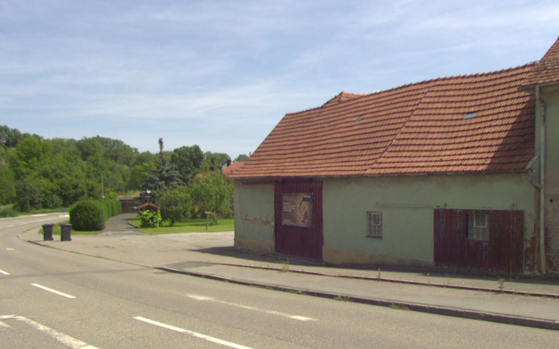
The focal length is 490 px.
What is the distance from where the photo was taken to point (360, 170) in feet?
61.9

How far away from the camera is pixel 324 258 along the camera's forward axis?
20565 mm

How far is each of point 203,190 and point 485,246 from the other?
39331 millimetres

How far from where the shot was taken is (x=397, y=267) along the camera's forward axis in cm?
1705

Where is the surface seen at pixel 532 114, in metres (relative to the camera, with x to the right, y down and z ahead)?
(7.88, -1.81, 15.25)

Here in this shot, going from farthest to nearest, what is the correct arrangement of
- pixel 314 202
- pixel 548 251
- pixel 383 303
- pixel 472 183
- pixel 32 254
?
pixel 32 254 → pixel 314 202 → pixel 472 183 → pixel 548 251 → pixel 383 303

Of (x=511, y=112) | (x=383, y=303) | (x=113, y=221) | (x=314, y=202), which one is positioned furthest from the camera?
(x=113, y=221)

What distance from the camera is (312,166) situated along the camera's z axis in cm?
2244

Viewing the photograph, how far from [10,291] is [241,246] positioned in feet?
52.0

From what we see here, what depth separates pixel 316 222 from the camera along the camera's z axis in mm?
21170

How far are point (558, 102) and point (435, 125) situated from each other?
5629 mm

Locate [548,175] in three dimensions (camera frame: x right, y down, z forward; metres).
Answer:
(7.32, 0.03, 13.17)

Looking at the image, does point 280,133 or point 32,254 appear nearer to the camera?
point 32,254

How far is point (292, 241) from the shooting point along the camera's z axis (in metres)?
22.7

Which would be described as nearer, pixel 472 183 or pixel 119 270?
pixel 472 183

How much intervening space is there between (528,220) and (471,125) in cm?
477

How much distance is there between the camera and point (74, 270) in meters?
16.9

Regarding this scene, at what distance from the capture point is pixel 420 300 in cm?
882

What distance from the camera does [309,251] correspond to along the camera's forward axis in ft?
70.8

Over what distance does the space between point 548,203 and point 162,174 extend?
5863cm

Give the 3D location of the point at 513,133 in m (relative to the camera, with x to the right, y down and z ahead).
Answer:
(7.24, -1.24, 15.13)

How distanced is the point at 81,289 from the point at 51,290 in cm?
66

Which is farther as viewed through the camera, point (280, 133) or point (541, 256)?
point (280, 133)
